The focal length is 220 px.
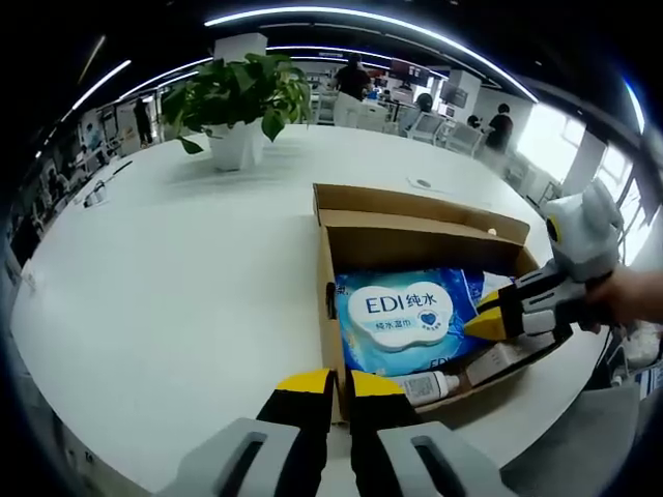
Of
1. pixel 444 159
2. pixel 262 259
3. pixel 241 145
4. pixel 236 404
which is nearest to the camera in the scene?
pixel 236 404

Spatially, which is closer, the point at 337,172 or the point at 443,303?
the point at 443,303

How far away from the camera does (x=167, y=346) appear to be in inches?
6.75

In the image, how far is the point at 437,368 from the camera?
177 millimetres

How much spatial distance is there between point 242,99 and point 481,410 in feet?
1.983

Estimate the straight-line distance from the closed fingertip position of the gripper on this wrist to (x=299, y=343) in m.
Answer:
0.095

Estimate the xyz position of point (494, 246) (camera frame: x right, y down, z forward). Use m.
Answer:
(0.199, -0.030, 0.233)

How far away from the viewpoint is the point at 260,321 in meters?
0.216

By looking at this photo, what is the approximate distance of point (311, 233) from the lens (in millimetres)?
318

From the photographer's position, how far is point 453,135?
2369mm

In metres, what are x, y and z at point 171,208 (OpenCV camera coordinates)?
(-0.341, -0.123, 0.325)

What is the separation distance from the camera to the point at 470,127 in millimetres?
2164

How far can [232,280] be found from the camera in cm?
24.5

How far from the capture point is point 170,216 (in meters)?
0.309

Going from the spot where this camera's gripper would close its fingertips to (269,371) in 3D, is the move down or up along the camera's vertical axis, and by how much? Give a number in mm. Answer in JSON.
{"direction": "down", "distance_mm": 45}

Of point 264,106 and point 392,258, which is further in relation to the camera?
point 264,106

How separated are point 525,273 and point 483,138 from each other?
3.431 metres

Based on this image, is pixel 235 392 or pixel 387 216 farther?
pixel 387 216

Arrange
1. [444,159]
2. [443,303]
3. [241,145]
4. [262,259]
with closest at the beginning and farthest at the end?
1. [443,303]
2. [262,259]
3. [241,145]
4. [444,159]

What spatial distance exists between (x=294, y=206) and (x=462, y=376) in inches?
13.88

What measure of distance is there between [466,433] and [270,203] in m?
0.438

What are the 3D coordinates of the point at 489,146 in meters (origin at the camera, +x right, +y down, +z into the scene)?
(2.271, -1.905, 2.391)

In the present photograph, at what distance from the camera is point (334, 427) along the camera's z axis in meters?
0.156

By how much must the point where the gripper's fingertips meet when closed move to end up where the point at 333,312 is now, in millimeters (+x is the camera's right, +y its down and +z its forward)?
(-3, -22, 18)

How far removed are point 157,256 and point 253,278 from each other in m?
0.178

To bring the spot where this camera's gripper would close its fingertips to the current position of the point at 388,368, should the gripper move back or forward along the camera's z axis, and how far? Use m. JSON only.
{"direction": "forward", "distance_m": 0.045}

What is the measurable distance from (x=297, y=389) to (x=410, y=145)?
39.58 inches
